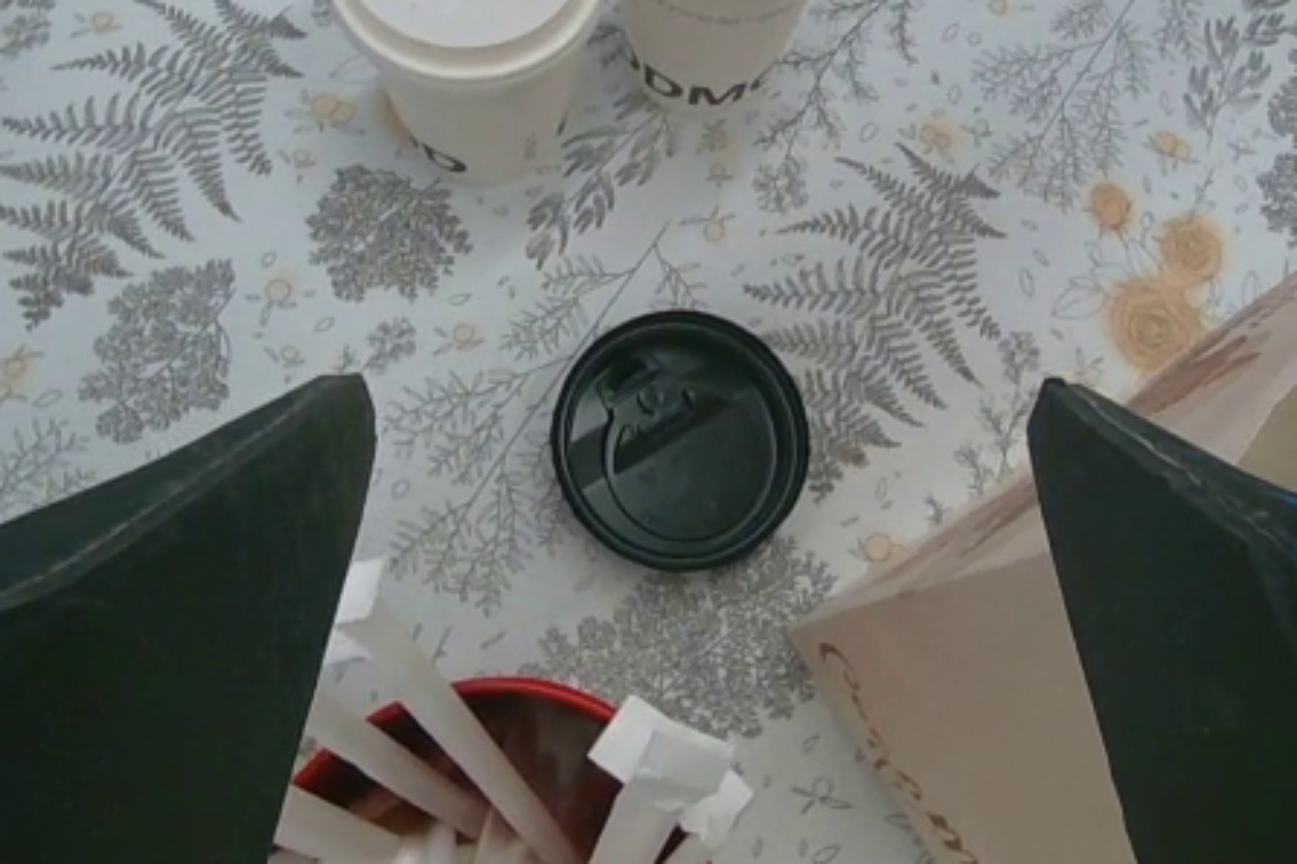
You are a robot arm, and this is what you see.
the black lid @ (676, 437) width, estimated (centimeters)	9.2
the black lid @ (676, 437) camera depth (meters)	0.414
